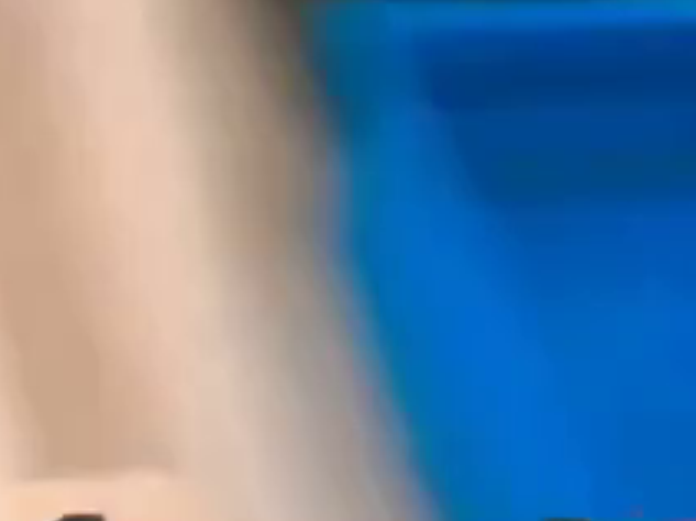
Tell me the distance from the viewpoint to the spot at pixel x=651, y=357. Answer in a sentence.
The spot at pixel x=651, y=357 sits 0.260 m from the camera.
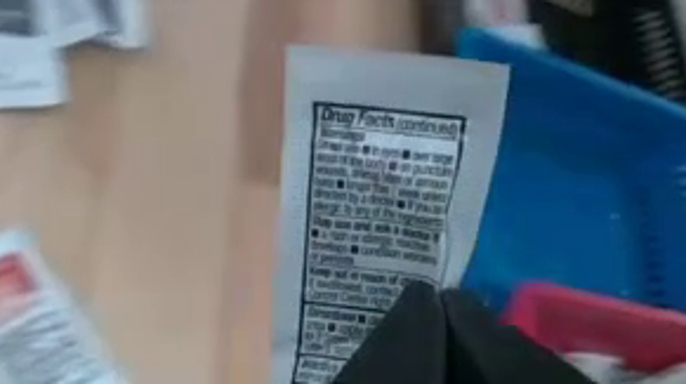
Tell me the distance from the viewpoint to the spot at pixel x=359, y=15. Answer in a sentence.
The spot at pixel x=359, y=15 sits 0.368 m from the camera.
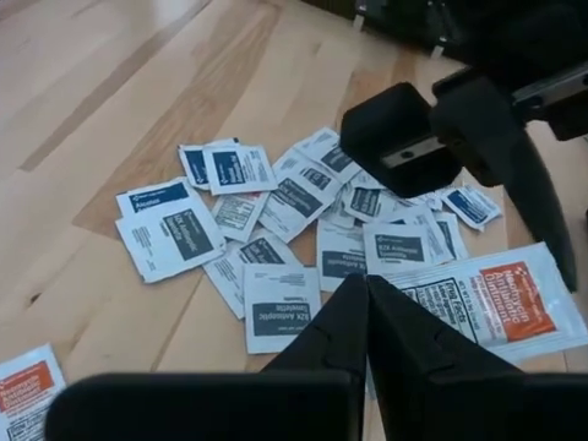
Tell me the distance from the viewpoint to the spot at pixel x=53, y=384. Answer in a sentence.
The spot at pixel x=53, y=384 sits 0.206 m from the camera.
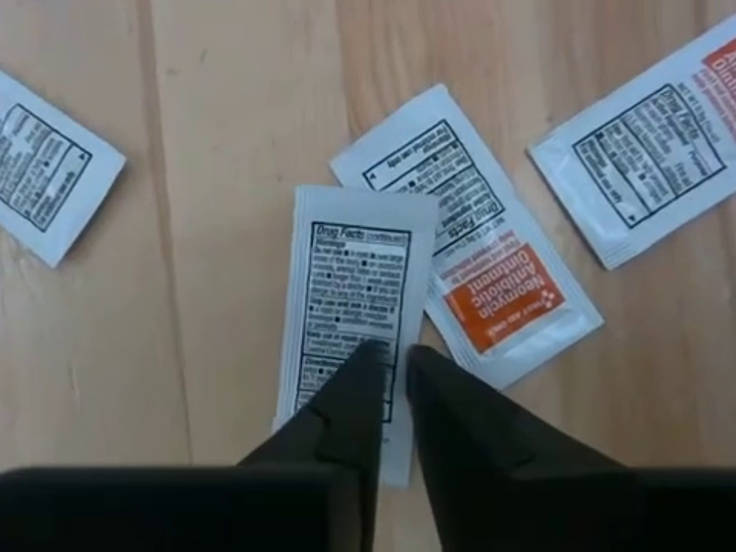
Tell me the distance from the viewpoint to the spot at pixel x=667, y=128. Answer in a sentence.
The spot at pixel x=667, y=128 sits 0.108 m from the camera.
